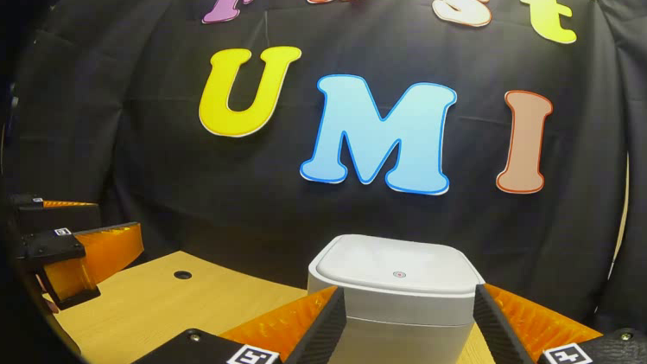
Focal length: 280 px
(1) I'd like the distance from the camera to the surface at (x=542, y=320). A rough figure will do.
Solution: 7 cm
(2) Between the surface at (x=215, y=4) and the surface at (x=479, y=116), what's closest to the camera?
Solution: the surface at (x=479, y=116)
(3) When you look at this photo, can you tell me which of the two, the surface at (x=583, y=265) or the surface at (x=280, y=322), is positioned farther away from the camera that took it?
Solution: the surface at (x=583, y=265)
(4) Estimate the camera's range to the surface at (x=614, y=311). A rough figure will do.
Solution: 32 cm
(5) distance from camera to the surface at (x=313, y=3)? A rough figure will do.
Solution: 69 cm
